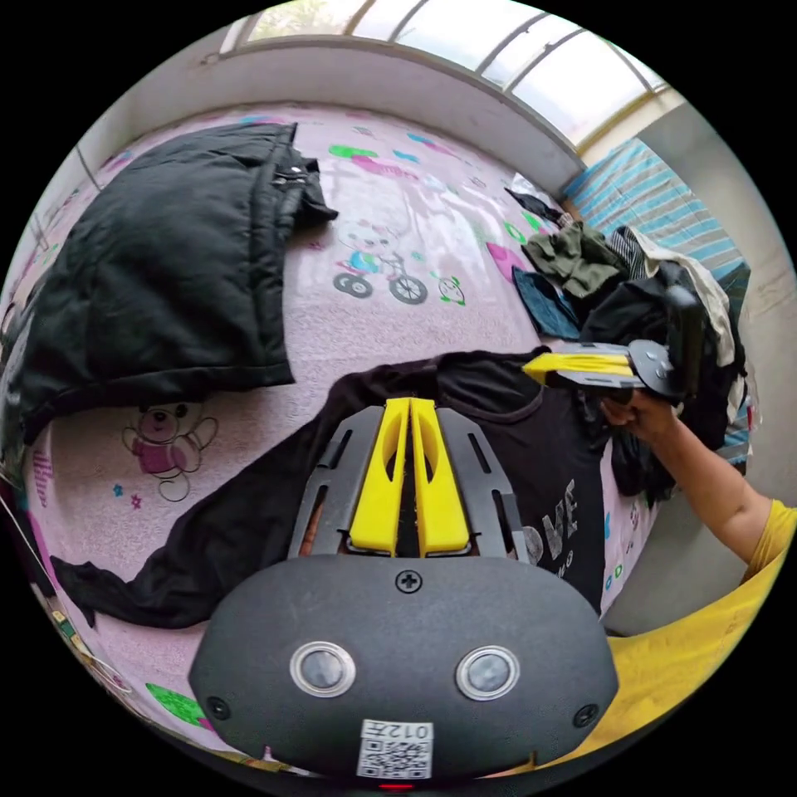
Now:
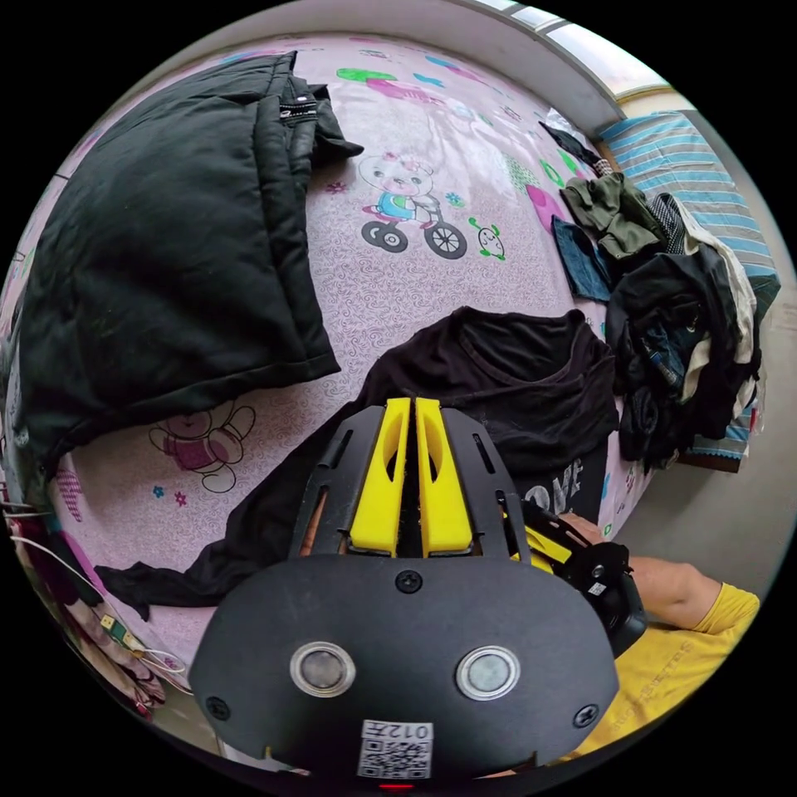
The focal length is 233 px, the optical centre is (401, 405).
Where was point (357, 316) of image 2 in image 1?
[322, 348]
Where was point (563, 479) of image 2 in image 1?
[555, 517]
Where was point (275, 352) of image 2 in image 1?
[238, 355]
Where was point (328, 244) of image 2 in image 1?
[302, 289]
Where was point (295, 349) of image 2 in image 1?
[256, 355]
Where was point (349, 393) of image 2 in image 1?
[308, 415]
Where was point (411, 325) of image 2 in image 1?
[372, 358]
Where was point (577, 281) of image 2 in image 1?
[541, 322]
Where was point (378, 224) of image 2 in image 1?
[347, 275]
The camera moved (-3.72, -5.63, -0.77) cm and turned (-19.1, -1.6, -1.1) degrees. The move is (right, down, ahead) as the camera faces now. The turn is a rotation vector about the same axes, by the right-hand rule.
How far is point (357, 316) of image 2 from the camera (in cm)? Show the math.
Match in image 1: (322, 348)
Lens distortion: small
Corrected for the turn = (322, 348) rotated by (19.1, 1.6, 1.1) degrees = (320, 254)
Shift in y = 254 - 316 = -62 px
Pixels from centre = 254 - 405 = -151 px
Depth = (focal length * move down - pixels from centre * move ahead) / shift = (233 * (-5.63) - (-151) * (-0.77)) / (-62) = (-1311.79 - 116.27) / (-62) = -1428.06 / (-62) = 23.0 cm
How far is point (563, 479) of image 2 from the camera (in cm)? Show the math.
Match in image 1: (555, 517)
Lens distortion: too large to triangulate
Estimated depth ≈ 36.6 cm
